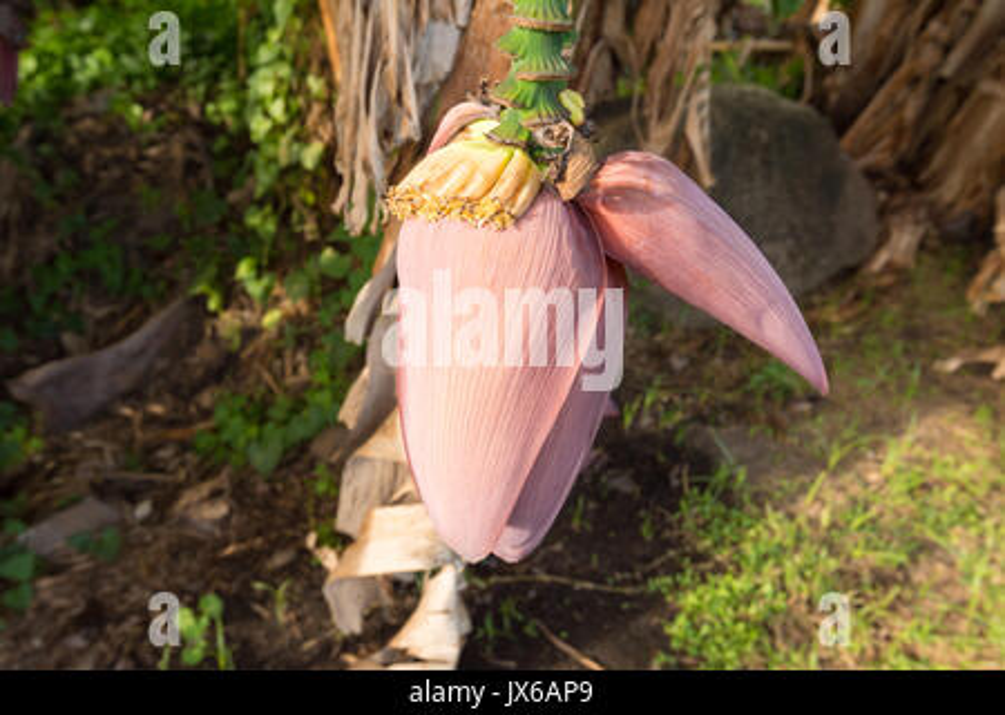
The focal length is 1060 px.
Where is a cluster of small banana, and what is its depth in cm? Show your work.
Position in the image: (470, 182)
Endpoints: (387, 197), (541, 170)
Size in pixels = sqrt((541 - 387)^2 + (197 - 170)^2) = 156 px
Real size ≈ 8.5 cm
Distance = focal length * real size / size in pixels = 1060 * 8.5 / 156 = 57.8 cm
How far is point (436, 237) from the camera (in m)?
0.58
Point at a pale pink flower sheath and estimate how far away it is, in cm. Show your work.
Position in the image: (546, 412)
Endpoints: (420, 492), (702, 193)
Size in pixels = sqrt((702 - 420)^2 + (492 - 193)^2) = 411 px
Real size ≈ 22.9 cm
Distance = focal length * real size / size in pixels = 1060 * 22.9 / 411 = 59.1 cm
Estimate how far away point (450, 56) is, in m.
0.79
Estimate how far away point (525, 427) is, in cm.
59.2
